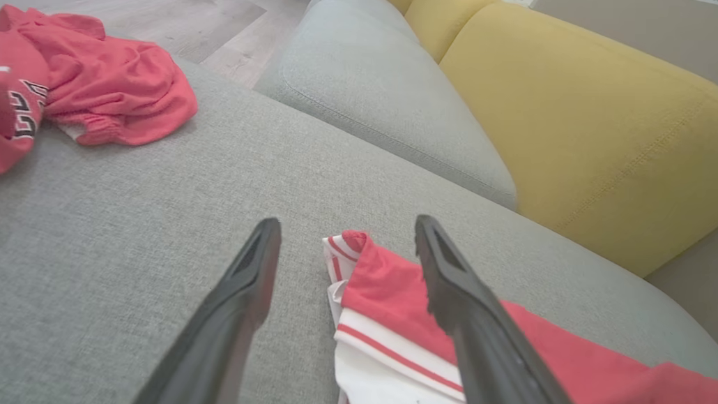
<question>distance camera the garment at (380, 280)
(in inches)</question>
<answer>7.6 in.</answer>
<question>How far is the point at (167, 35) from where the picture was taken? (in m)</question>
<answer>1.203 m.</answer>
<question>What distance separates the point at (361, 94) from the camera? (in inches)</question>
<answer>24.2 in.</answer>
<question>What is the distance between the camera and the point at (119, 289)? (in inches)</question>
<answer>6.2 in.</answer>
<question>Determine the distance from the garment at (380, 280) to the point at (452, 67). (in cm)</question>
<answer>140.0 cm.</answer>
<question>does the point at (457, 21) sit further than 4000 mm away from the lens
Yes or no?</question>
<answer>No.</answer>
